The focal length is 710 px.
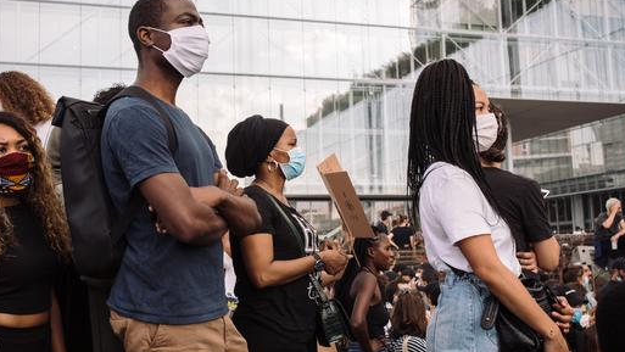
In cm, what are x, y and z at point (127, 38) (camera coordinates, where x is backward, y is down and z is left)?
(-2519, -496, 667)

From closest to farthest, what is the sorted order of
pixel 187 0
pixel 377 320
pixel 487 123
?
1. pixel 187 0
2. pixel 487 123
3. pixel 377 320

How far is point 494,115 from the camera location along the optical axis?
3.19m

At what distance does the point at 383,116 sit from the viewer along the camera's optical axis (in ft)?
92.6

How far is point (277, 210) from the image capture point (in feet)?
11.4

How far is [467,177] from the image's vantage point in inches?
107

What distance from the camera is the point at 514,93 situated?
2837 centimetres

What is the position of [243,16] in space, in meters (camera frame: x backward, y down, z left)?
(-26.75, -6.07, 2.64)

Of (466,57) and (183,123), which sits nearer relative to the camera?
(183,123)

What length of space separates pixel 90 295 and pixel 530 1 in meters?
30.5

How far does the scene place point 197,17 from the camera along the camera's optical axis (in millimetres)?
2649

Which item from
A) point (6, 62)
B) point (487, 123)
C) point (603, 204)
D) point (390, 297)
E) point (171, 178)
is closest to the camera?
point (171, 178)

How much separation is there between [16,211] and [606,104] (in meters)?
30.1

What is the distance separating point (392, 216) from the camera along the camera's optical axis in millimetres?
27265

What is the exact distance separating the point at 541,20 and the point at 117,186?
30334 mm

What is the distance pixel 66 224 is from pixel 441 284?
5.18 feet

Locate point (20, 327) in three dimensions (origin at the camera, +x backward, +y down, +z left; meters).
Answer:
(-2.75, 0.60, 1.15)

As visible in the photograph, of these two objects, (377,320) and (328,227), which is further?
(328,227)

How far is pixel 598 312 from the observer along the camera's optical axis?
97.5 inches

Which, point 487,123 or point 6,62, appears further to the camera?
point 6,62

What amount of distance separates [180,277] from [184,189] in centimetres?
31

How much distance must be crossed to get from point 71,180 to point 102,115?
0.26 metres

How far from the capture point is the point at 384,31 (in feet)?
93.7
